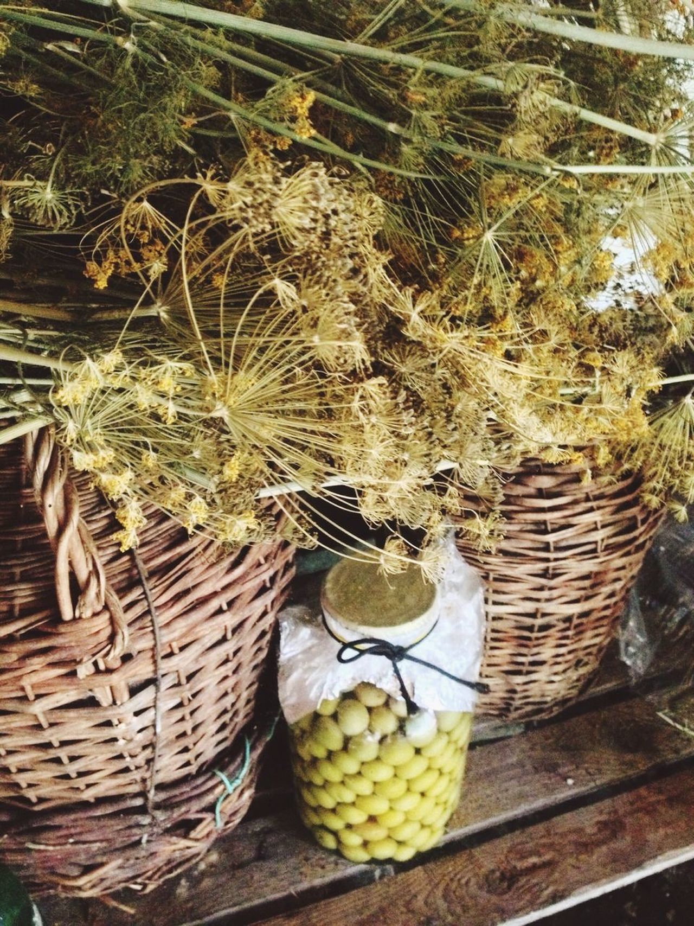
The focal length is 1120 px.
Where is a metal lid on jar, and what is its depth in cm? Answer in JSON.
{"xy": [378, 599], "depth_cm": 86.1}
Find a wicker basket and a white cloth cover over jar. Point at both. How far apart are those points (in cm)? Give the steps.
Wicker basket: pixel (556, 583), depth ≈ 90.0 cm
White cloth cover over jar: pixel (421, 682), depth ≈ 85.3 cm
Difference across the image ≈ 13.2 cm
Depth difference = 90.0 - 85.3 = 4.7 cm
Distance = √(difference across the image² + depth difference²) = √(13.2² + 4.7²) = 14.0 cm
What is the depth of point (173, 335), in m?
0.713
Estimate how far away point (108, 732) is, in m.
0.759
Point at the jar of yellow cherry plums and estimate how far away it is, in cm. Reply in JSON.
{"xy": [380, 715], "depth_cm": 84.1}
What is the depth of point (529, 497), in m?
0.871
